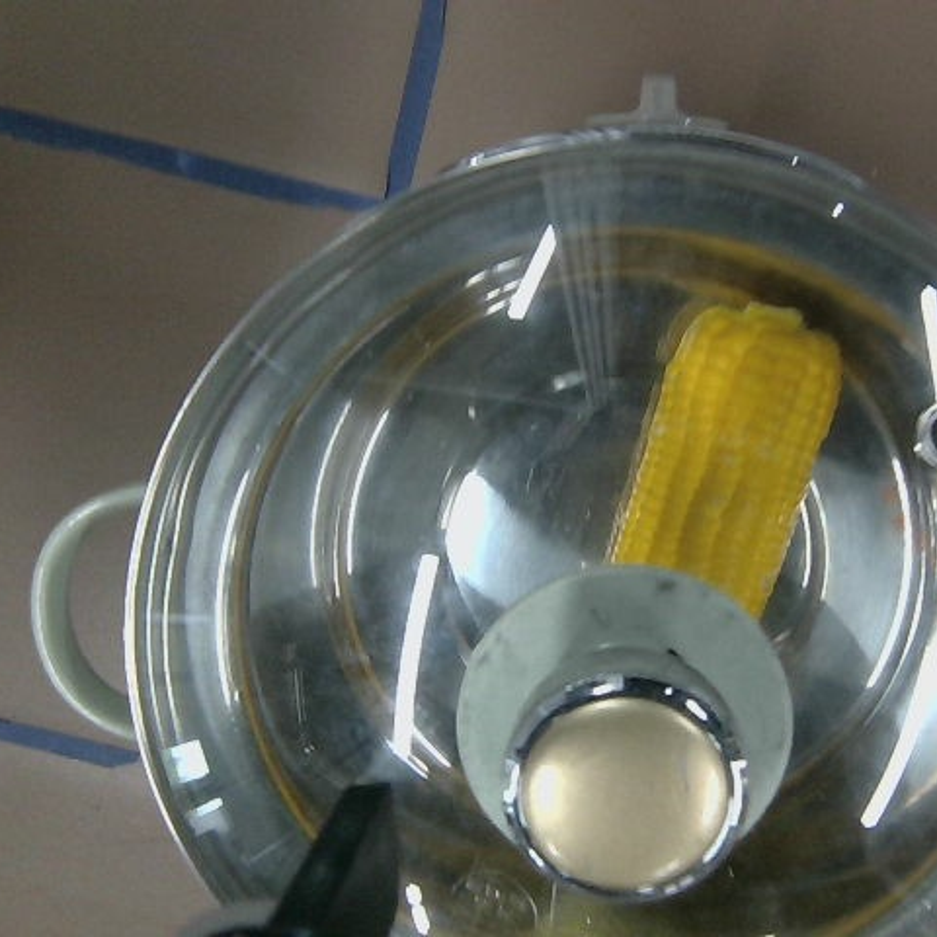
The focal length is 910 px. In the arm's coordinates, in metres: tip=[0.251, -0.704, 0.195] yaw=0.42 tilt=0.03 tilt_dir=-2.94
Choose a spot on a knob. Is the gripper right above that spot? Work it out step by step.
Knob: at (623, 793)
Going straight down, the gripper lands at: (664, 795)
Error right in the picture ≈ -0.007 m
Error up in the picture ≈ 0.001 m
Picture right, in the arm's axes = (cos(yaw), sin(yaw)) = (cos(0.42), sin(0.42)) = (0.913, 0.408)
Picture up, in the arm's axes = (-sin(yaw), cos(yaw)) = (-0.408, 0.913)
Move = error right * picture right + error up * picture up = -0.007 * (0.913, 0.408) + 0.001 * (-0.408, 0.913) = (-0.007, -0.002) m
Goal = tip + move = (0.251, -0.704) + (-0.007, -0.002) = (0.244, -0.706) m
Length of the move = sqrt((-0.007)^2 + (-0.002)^2) = 0.007 m
Lined up (within 0.02 m)? 0.007 < 0.02, so yes
